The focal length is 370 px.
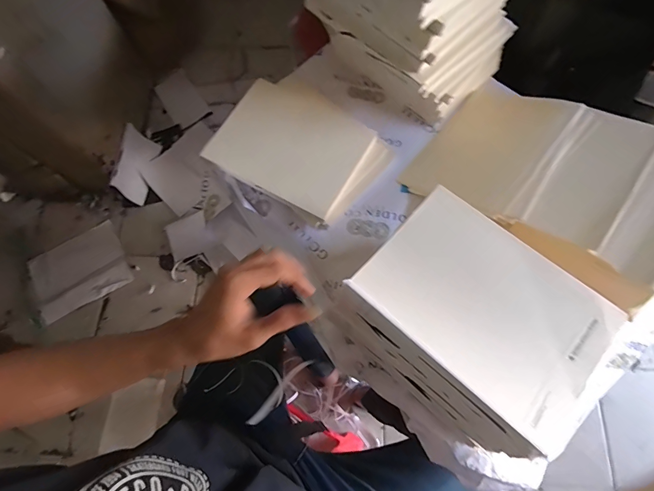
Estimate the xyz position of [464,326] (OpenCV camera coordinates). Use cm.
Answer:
(13.6, 8.0, 36.6)

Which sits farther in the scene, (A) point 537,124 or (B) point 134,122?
(B) point 134,122

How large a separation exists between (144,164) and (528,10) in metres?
1.251

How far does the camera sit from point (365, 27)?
0.498 m

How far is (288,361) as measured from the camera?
1081 mm

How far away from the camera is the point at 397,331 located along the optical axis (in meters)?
0.359

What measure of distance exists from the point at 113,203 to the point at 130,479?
1.290 metres

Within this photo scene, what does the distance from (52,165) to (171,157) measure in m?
0.379

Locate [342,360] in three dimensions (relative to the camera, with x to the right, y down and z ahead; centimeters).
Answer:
(2.1, 15.9, 51.2)

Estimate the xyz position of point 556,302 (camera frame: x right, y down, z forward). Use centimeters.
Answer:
(22.9, 5.7, 36.7)

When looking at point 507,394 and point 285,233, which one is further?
point 285,233

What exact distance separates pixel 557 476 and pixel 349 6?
122.8 cm

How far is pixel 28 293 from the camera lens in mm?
1315

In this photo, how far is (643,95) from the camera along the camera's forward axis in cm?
64.6

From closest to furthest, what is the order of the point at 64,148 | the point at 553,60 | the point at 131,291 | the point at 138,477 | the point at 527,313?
the point at 138,477 → the point at 527,313 → the point at 553,60 → the point at 64,148 → the point at 131,291

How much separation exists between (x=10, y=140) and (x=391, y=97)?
1.084m

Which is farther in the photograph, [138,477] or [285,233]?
[285,233]

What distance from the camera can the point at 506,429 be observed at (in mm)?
319

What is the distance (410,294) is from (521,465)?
29.1 cm

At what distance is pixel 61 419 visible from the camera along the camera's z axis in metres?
1.115

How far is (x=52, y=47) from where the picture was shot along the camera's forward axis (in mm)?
923

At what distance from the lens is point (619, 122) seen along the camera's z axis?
51.2 centimetres

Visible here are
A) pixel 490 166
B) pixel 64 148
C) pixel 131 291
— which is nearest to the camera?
pixel 490 166
